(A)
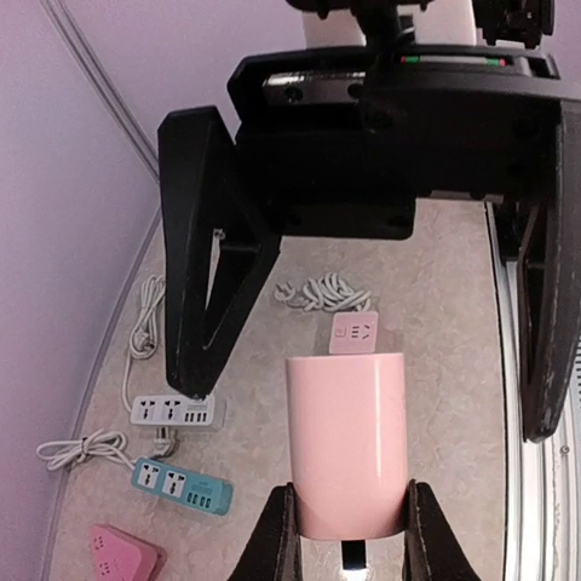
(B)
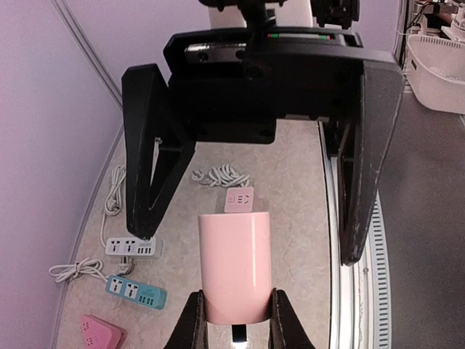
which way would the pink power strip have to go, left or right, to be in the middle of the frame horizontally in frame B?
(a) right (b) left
a

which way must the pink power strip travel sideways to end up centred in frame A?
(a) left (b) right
b

